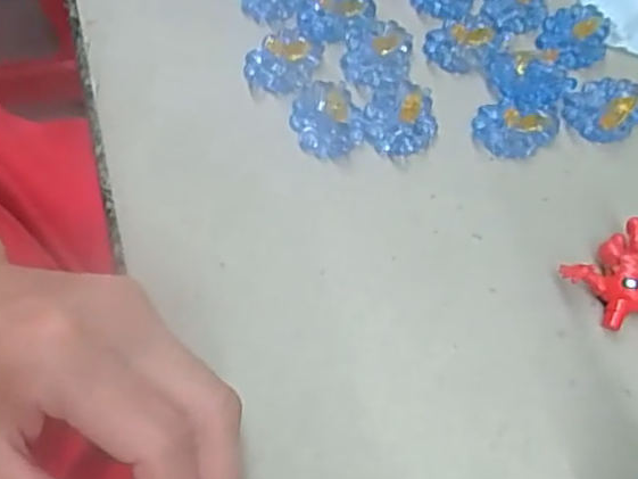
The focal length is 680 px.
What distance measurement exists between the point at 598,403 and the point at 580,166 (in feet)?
0.34

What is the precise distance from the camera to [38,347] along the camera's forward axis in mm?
178

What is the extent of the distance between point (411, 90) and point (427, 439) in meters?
0.15

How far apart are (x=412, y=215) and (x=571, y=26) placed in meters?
0.12

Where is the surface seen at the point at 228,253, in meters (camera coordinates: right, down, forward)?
(-0.037, 0.006, 0.277)

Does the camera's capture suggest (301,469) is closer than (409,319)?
Yes

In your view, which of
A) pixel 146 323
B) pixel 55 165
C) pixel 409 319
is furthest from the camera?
pixel 55 165

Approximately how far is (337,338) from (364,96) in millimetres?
116

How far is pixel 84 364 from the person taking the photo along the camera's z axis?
17.9 cm

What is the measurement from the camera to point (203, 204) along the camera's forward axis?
0.29 m

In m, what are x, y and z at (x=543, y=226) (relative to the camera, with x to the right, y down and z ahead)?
(0.092, -0.005, 0.282)

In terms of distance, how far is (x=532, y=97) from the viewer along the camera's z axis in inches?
12.00

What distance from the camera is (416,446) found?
24.3cm

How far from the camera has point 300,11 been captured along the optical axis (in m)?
0.33

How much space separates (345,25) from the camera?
32.7 centimetres

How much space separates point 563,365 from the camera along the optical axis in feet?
0.84

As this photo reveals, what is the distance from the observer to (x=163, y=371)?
19.7 cm

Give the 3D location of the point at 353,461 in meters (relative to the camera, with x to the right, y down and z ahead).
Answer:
(0.012, 0.079, 0.240)

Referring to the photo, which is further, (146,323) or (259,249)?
(259,249)

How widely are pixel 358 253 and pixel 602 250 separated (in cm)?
9.6

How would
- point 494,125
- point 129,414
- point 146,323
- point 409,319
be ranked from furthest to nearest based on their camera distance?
point 494,125 → point 409,319 → point 146,323 → point 129,414

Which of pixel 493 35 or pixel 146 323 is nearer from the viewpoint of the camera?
pixel 146 323

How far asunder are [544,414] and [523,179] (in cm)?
10.2
